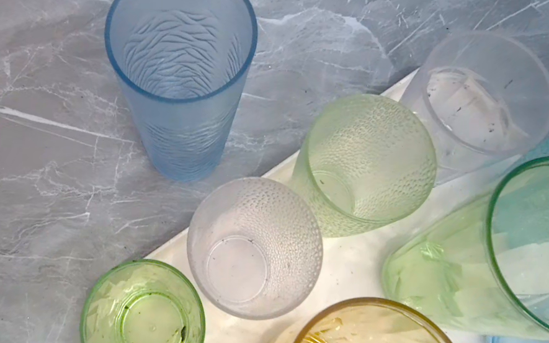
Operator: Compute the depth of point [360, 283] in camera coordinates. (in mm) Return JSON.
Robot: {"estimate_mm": 342}
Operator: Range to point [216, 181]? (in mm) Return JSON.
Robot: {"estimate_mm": 351}
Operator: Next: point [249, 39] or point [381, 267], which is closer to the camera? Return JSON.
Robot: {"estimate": "point [249, 39]"}
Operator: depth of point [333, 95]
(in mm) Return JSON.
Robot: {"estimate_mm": 398}
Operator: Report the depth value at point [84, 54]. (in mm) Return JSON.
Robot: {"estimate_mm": 369}
